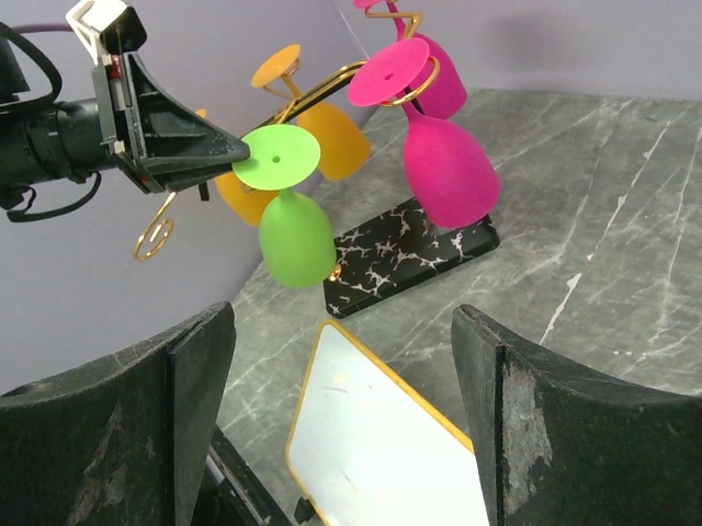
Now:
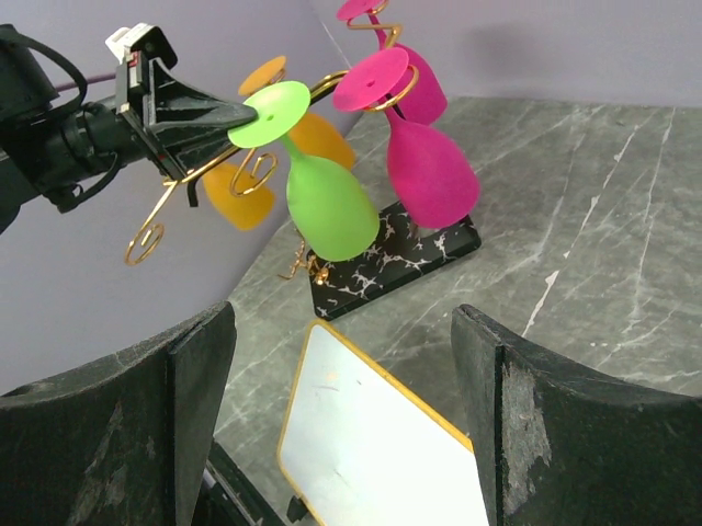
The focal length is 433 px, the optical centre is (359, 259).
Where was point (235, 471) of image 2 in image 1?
[243, 468]
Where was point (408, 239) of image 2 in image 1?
[424, 236]
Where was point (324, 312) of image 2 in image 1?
[336, 310]
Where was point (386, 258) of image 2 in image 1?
[401, 255]
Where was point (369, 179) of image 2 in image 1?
[384, 173]
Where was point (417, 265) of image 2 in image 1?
[432, 264]
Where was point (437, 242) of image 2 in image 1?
[453, 241]
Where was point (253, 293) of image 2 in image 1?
[265, 287]
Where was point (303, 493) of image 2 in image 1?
[310, 494]
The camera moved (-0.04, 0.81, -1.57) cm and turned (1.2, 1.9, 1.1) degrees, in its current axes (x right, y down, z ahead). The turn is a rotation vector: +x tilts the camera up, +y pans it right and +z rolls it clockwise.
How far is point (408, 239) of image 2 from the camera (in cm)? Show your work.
Match in image 1: (424, 236)
Lens distortion: small
With the camera's turn undone = (424, 236) rotated by (-1.2, -1.9, -1.1) degrees = (409, 244)
Disparity in y = 244 − 239 = 5 px, too small to triangulate
Estimated depth ≈ 63.0 cm
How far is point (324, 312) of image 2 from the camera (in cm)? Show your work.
Match in image 1: (336, 310)
Lens distortion: small
With the camera's turn undone = (336, 310) rotated by (-1.2, -1.9, -1.1) degrees = (323, 320)
Disparity in y = 320 − 312 = 8 px, too small to triangulate
Estimated depth ≈ 63.8 cm
